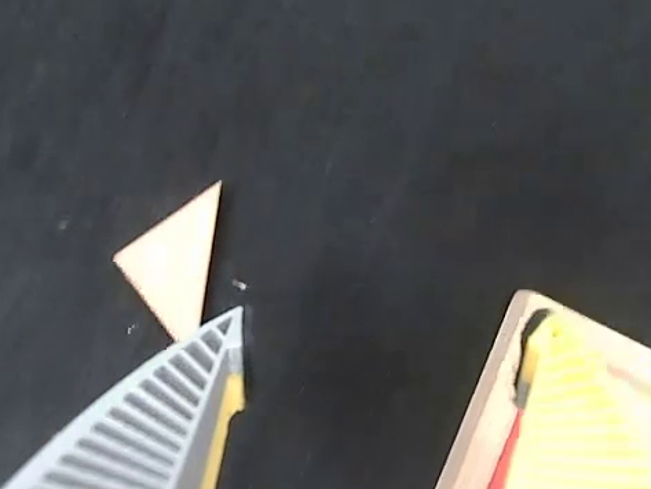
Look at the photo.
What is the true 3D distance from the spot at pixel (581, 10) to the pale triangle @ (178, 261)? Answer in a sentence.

The spot at pixel (581, 10) and the pale triangle @ (178, 261) sit about 5.9 in from each other.

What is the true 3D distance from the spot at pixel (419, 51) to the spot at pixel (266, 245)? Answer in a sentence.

The spot at pixel (419, 51) and the spot at pixel (266, 245) sit about 3.0 in from each other.

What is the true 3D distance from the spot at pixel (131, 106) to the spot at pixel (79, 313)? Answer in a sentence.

The spot at pixel (131, 106) and the spot at pixel (79, 313) sit about 2.3 in from each other.

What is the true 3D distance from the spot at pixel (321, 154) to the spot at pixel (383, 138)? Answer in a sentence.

The spot at pixel (321, 154) and the spot at pixel (383, 138) sit about 0.8 in from each other.

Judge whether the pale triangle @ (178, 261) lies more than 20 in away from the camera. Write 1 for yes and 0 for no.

0

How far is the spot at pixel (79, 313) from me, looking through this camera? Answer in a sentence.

From where the picture was taken, the spot at pixel (79, 313) is about 6.4 in away.

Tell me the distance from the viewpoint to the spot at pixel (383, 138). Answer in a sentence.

Along the camera's viewing axis, the spot at pixel (383, 138) is 7.3 in out.

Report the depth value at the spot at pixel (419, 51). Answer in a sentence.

The camera's distance to the spot at pixel (419, 51) comes out to 7.5 in.

